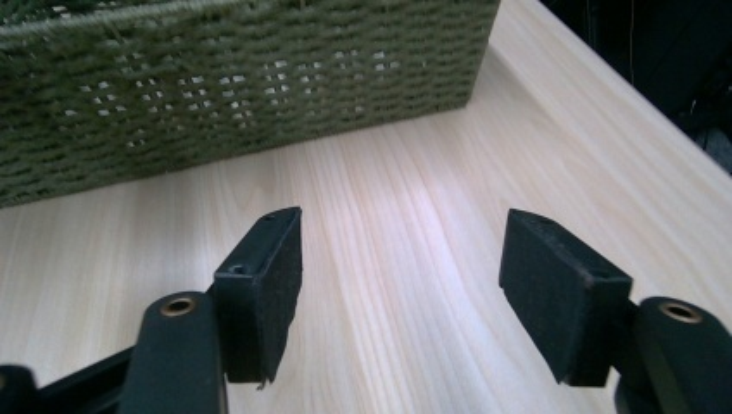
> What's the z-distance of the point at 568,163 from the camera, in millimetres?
295 millimetres
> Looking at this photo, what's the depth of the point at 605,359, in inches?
2.8 inches
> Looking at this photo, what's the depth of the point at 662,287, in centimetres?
23.7 centimetres
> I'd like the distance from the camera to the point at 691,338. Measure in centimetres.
5.7 centimetres
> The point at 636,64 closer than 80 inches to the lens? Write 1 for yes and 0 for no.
1
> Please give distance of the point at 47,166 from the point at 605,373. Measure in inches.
12.9 inches
